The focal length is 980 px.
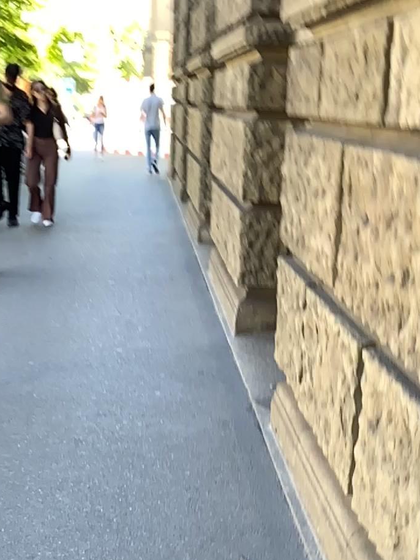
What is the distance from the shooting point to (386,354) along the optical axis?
2.34 m

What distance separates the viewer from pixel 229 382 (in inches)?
192

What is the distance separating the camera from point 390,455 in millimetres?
2274

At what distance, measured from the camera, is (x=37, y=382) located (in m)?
4.77

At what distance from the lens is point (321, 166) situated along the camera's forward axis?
3202 mm

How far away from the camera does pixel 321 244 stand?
3.18 metres

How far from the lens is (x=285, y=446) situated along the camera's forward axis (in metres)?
3.94

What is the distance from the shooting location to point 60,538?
310cm

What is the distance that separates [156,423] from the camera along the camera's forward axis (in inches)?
166

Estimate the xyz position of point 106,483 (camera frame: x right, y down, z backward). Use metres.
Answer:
(-0.38, 0.75, -3.56)

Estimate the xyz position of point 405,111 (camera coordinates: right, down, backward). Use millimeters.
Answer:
(432, -371, -2233)
